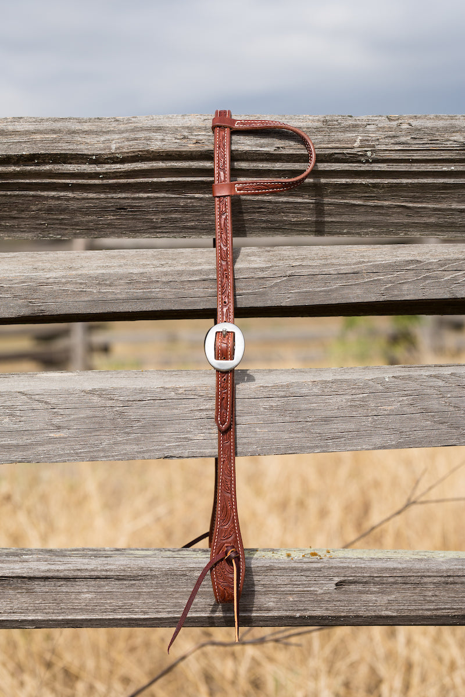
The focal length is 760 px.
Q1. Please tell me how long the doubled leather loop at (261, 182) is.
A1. 11.4cm

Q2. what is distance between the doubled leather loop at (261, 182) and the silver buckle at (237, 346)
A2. 18.2cm

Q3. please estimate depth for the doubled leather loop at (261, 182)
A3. 82.2cm

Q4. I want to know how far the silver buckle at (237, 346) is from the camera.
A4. 79.2cm

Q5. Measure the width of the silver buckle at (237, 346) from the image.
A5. 4.2cm

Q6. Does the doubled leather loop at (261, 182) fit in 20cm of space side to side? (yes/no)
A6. yes

